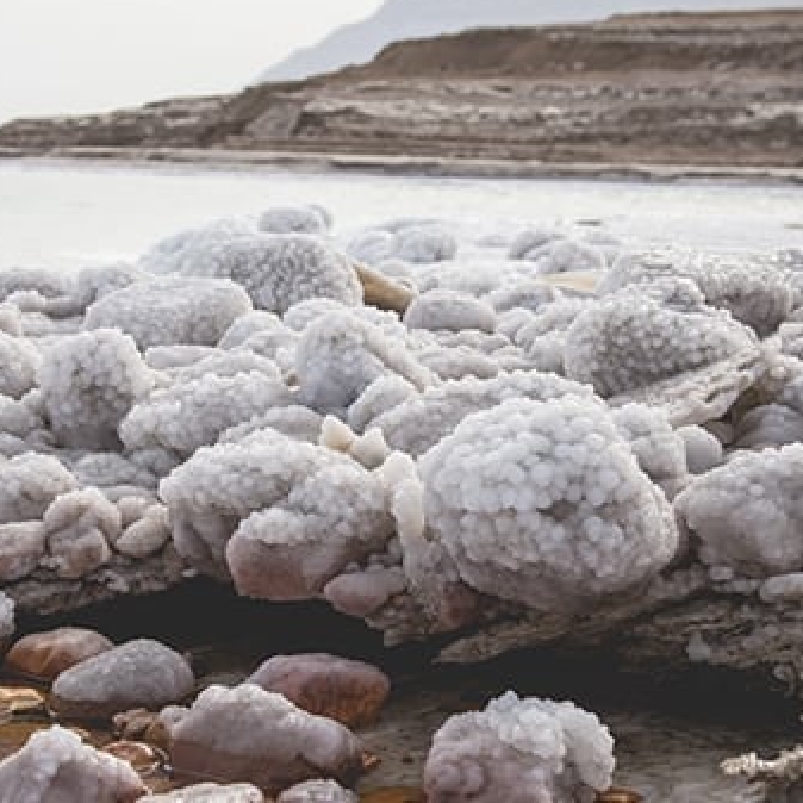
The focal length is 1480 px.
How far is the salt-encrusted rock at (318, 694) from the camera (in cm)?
156.5
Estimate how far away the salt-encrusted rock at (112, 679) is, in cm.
161.9
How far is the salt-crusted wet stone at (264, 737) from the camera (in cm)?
142.6
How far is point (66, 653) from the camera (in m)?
1.73
